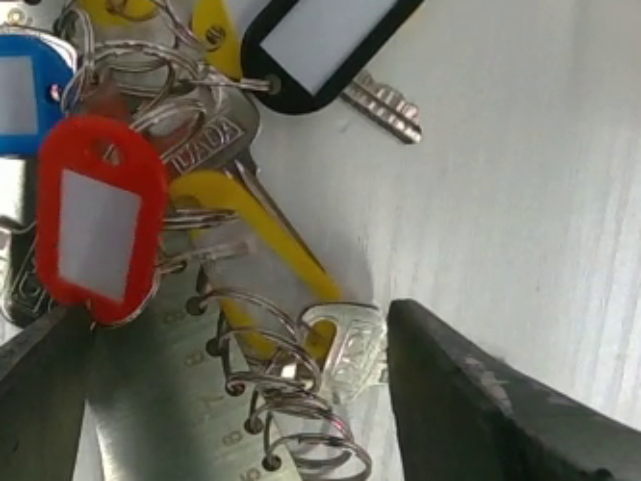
Checking: how far is the spot at pixel column 372, row 399 from my camera right now?
Answer: 16.9 cm
Work out how far the spot at pixel column 368, row 445 is from the camera's viewpoint.
Answer: 17.1 cm
What's the camera depth reading for the spot at pixel column 407, row 108?
Answer: 15.6 cm
